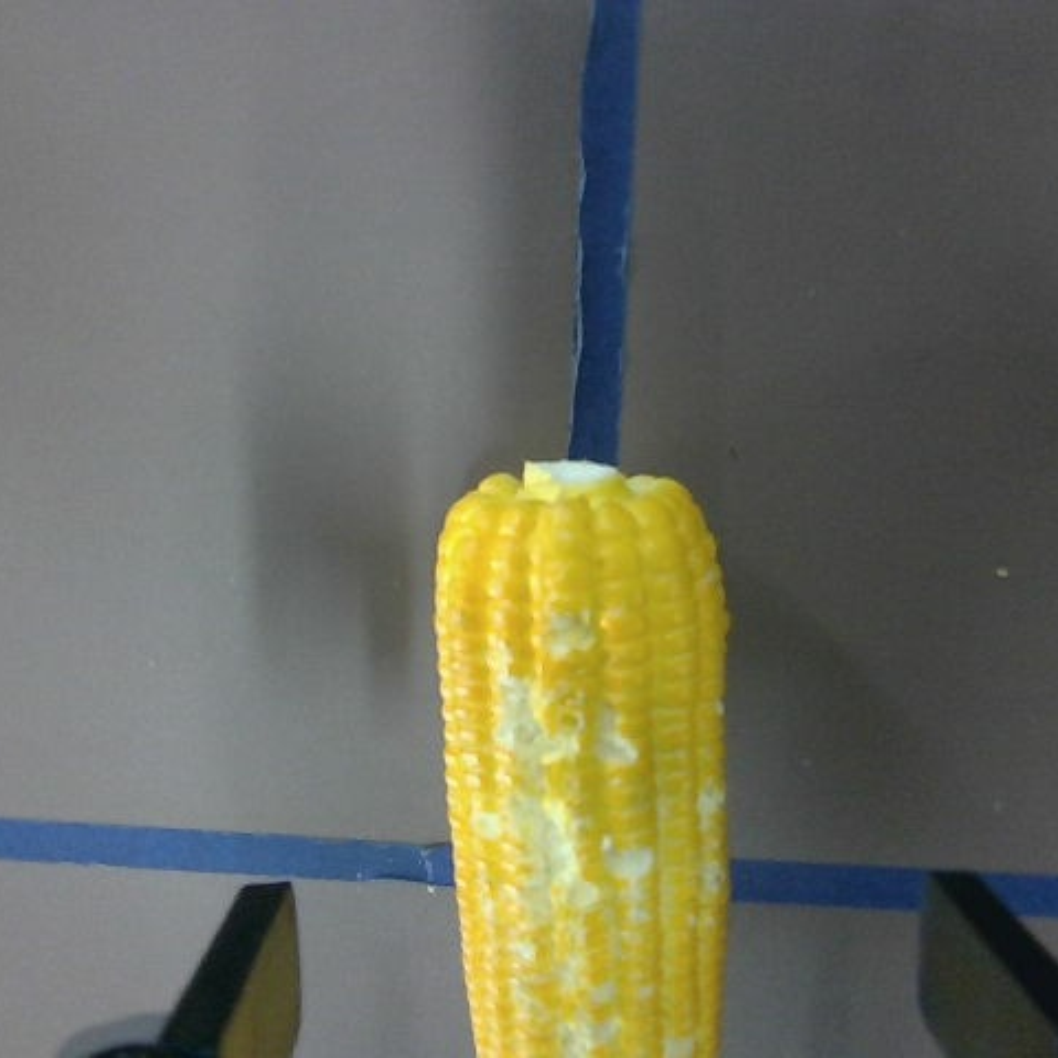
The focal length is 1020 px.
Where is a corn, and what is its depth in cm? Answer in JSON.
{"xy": [580, 750], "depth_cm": 16.2}
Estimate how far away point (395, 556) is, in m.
0.210
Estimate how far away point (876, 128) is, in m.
0.189
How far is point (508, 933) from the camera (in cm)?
17.5
